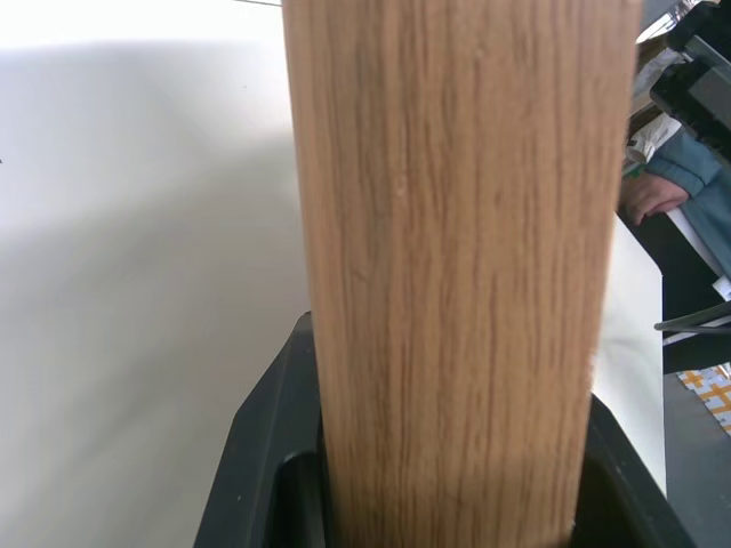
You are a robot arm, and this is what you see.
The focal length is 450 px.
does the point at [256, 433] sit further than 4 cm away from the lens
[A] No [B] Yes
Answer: B
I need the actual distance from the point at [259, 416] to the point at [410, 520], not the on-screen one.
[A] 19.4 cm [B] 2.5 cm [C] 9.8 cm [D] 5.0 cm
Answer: B
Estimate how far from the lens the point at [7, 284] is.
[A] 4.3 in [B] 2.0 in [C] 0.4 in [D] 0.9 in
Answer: A
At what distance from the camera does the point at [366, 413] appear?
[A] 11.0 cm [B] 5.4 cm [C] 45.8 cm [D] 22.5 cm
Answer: B
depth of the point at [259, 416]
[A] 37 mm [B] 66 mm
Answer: B
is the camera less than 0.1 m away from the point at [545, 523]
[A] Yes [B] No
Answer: A
